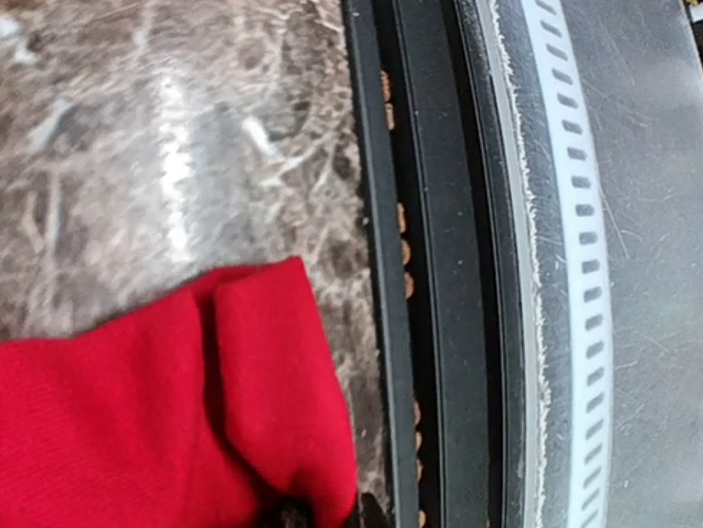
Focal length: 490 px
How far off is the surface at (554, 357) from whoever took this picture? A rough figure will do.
6 inches.
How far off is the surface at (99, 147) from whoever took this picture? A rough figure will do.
3 inches.
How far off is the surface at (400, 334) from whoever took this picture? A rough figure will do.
5 inches.
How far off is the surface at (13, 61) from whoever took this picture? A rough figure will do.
3 inches.
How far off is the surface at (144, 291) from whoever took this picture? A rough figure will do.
3 inches.
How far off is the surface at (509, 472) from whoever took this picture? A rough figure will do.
6 inches.
